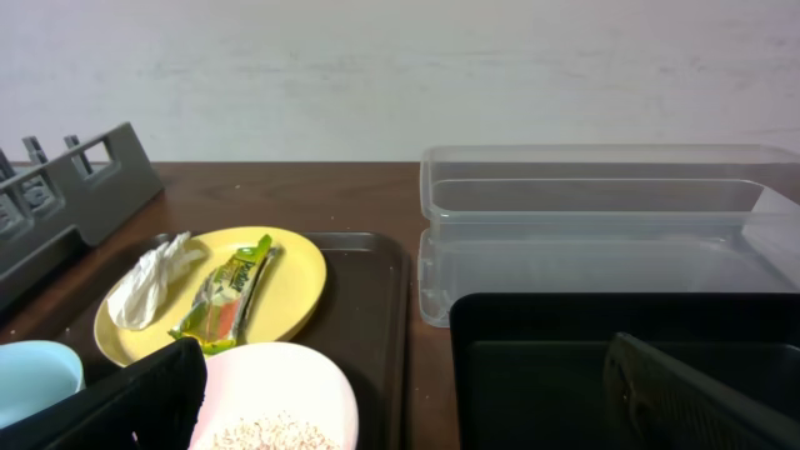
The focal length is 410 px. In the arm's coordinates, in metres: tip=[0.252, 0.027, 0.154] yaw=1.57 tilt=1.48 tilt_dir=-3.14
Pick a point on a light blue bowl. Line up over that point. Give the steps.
Light blue bowl: pixel (40, 363)
Where the gripper would land: below the image
Gap right in the image ≈ -0.239 m
Gap up in the image ≈ 0.116 m
Image right, in the arm's axes = (cos(yaw), sin(yaw)) = (cos(1.57), sin(1.57)) = (0.001, 1.000)
Image up, in the arm's axes = (-sin(yaw), cos(yaw)) = (-1.000, 0.001)
Move = gap right × image right + gap up × image up = -0.239 × (0.001, 1.000) + 0.116 × (-1.000, 0.001) = (-0.116, -0.239) m
New position = tip + move = (0.252, 0.027) + (-0.116, -0.239) = (0.136, -0.212) m
Distance to move = √((-0.116)² + (-0.239)²) = 0.266 m
Lined up already (within 0.02 m)? 0.266 ≥ 0.02, so no
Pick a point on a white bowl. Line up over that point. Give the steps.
White bowl: pixel (273, 379)
Where the gripper would land: below the image
Gap right in the image ≈ -0.085 m
Gap up in the image ≈ 0.106 m
Image right, in the arm's axes = (cos(yaw), sin(yaw)) = (cos(1.57), sin(1.57)) = (0.001, 1.000)
Image up, in the arm's axes = (-sin(yaw), cos(yaw)) = (-1.000, 0.001)
Move = gap right × image right + gap up × image up = -0.085 × (0.001, 1.000) + 0.106 × (-1.000, 0.001) = (-0.106, -0.085) m
New position = tip + move = (0.252, 0.027) + (-0.106, -0.085) = (0.146, -0.058) m
Distance to move = √((-0.106)² + (-0.085)²) = 0.136 m
Lined up already (within 0.02 m)? 0.136 ≥ 0.02, so no
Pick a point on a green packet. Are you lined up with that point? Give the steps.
Green packet: pixel (213, 323)
Where the gripper would land: below the image
Gap right in the image ≈ -0.158 m
Gap up in the image ≈ 0.179 m
Image right, in the arm's axes = (cos(yaw), sin(yaw)) = (cos(1.57), sin(1.57)) = (0.001, 1.000)
Image up, in the arm's axes = (-sin(yaw), cos(yaw)) = (-1.000, 0.001)
Move = gap right × image right + gap up × image up = -0.158 × (0.001, 1.000) + 0.179 × (-1.000, 0.001) = (-0.179, -0.158) m
New position = tip + move = (0.252, 0.027) + (-0.179, -0.158) = (0.073, -0.131) m
Distance to move = √((-0.179)² + (-0.158)²) = 0.239 m
Lined up (within 0.02 m)? 0.239 ≥ 0.02, so no
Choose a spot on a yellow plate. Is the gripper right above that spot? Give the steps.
Yellow plate: pixel (290, 286)
Where the gripper would land: below the image
Gap right in the image ≈ -0.106 m
Gap up in the image ≈ 0.226 m
Image right, in the arm's axes = (cos(yaw), sin(yaw)) = (cos(1.57), sin(1.57)) = (0.001, 1.000)
Image up, in the arm's axes = (-sin(yaw), cos(yaw)) = (-1.000, 0.001)
Move = gap right × image right + gap up × image up = -0.106 × (0.001, 1.000) + 0.226 × (-1.000, 0.001) = (-0.226, -0.106) m
New position = tip + move = (0.252, 0.027) + (-0.226, -0.106) = (0.026, -0.079) m
Distance to move = √((-0.226)² + (-0.106)²) = 0.250 m
Lined up (within 0.02 m)? 0.250 ≥ 0.02, so no
